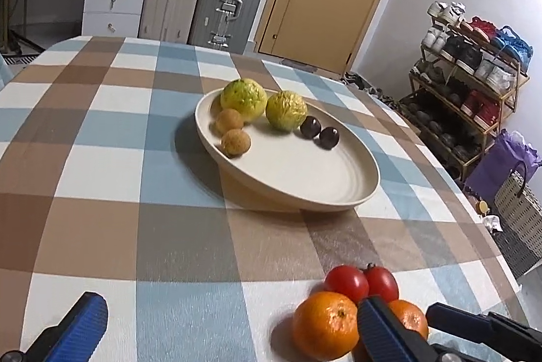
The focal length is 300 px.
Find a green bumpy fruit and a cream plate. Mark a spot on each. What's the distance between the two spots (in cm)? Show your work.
Green bumpy fruit: at (243, 94), depth ≈ 32.9 cm
Cream plate: at (287, 167), depth ≈ 32.2 cm
Offset across the image ≈ 9.8 cm
Depth offset = 32.9 - 32.2 = 0.7 cm
Distance = sqrt(offset across the image^2 + depth offset^2) = sqrt(9.8^2 + 0.7^2) = 9.8 cm
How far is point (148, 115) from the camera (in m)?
0.34
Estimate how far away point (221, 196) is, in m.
0.27
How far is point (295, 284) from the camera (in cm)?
22.3
